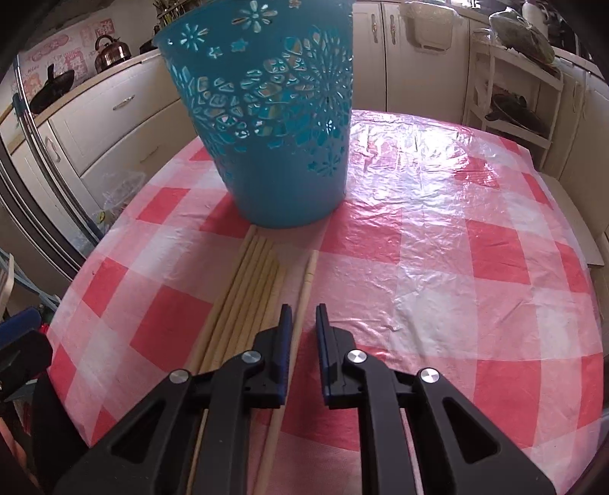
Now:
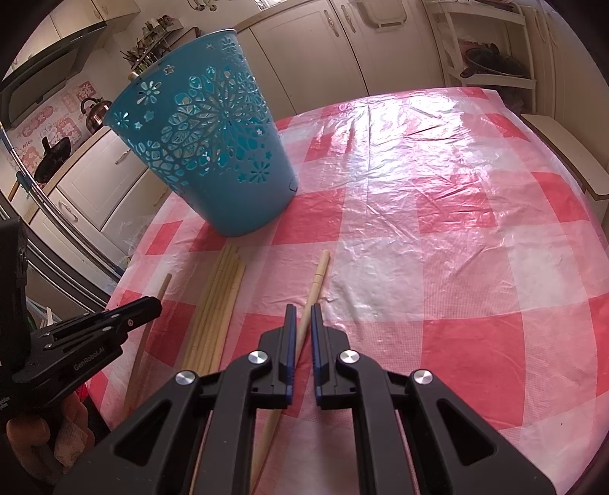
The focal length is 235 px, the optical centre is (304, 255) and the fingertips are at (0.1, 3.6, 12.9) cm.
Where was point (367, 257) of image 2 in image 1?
[429, 289]
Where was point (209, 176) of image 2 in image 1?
[278, 151]
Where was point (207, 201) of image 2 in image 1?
[254, 178]
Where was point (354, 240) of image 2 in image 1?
[416, 268]
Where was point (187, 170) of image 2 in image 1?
[254, 134]
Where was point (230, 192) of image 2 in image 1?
[292, 177]
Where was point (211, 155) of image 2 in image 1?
[292, 128]
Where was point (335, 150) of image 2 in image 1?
[386, 163]
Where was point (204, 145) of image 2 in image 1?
[291, 112]
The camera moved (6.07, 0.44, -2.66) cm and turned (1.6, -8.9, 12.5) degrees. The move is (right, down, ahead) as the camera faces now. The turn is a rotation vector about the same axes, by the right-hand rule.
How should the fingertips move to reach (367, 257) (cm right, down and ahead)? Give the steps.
In image 1: (429, 289)
Lens distortion: too large to triangulate
Estimated depth ~ 14.1 cm
Right of the camera = (x - centre x) * depth / focal length = (367 - 304) * 14.1 / 235 = 3.8 cm
Down from the camera = (y - centre y) * depth / focal length = (257 - 255) * 14.1 / 235 = 0.1 cm
From the fingertips = (right, down, depth) - fingertips = (3.8, 0.1, 14.1) - (0.1, 3.6, 12.9) = (3.7, -3.5, 1.2) cm
Between the fingers? no
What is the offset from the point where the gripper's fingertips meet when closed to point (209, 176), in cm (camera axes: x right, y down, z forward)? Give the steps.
In image 1: (278, 151)
Lens distortion: too large to triangulate
Estimated depth ~ 15.2 cm
Right of the camera ~ -6.9 cm
Down from the camera ~ -5.7 cm
From the fingertips = (right, down, depth) - fingertips = (-6.9, -5.7, 15.2) - (0.1, 3.6, 12.9) = (-7.0, -9.3, 2.3) cm
Between the fingers? no
